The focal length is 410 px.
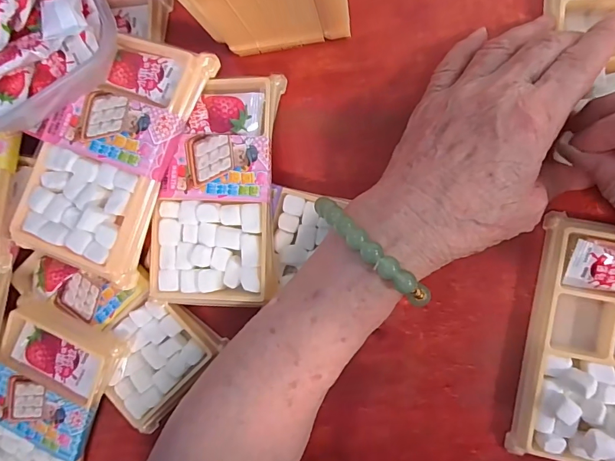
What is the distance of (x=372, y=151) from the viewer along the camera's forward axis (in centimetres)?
24.9

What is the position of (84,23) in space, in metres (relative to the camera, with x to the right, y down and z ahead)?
(-0.117, -0.110, 0.218)

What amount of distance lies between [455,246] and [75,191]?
0.20 metres

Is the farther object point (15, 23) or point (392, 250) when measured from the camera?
point (15, 23)

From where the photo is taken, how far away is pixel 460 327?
0.793 feet

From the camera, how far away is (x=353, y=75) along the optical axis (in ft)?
0.81

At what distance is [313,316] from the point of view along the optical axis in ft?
0.62

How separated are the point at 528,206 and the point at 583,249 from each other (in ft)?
0.20

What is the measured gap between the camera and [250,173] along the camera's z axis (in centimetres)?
23.1

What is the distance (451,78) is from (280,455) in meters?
0.21

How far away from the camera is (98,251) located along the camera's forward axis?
0.23 metres

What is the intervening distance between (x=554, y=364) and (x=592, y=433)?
0.122 ft

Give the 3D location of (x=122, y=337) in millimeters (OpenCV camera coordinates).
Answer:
(-112, 65, 259)

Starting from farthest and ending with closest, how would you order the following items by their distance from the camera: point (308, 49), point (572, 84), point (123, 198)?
1. point (308, 49)
2. point (123, 198)
3. point (572, 84)

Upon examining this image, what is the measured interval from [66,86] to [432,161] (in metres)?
0.20

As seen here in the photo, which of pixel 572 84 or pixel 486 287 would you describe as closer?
pixel 572 84

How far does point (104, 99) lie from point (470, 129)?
7.70 inches

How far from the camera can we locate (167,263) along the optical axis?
243mm

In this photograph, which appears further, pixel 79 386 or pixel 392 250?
pixel 79 386

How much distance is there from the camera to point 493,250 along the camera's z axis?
237 millimetres

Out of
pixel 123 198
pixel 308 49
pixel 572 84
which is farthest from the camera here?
pixel 308 49

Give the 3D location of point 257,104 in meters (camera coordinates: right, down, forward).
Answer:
(-0.029, -0.074, 0.238)

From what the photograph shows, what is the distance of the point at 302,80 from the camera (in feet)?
0.82
